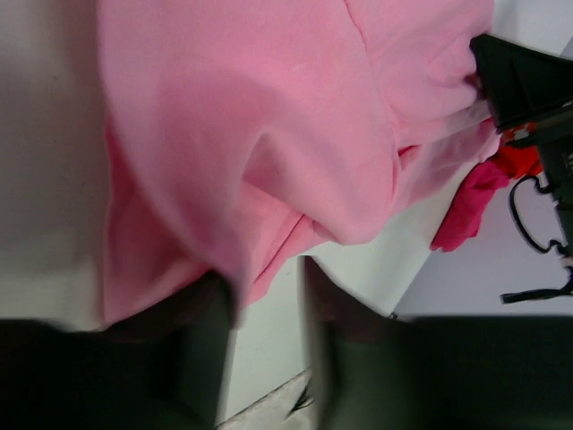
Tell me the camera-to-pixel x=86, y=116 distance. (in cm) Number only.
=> 10.9
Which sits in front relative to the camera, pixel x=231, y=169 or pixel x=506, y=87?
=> pixel x=231, y=169
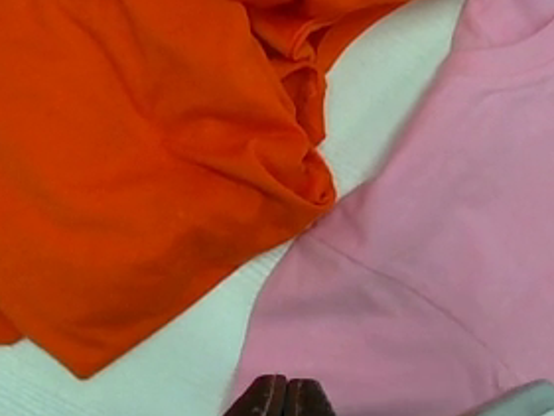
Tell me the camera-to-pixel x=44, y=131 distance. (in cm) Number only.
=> 36.5
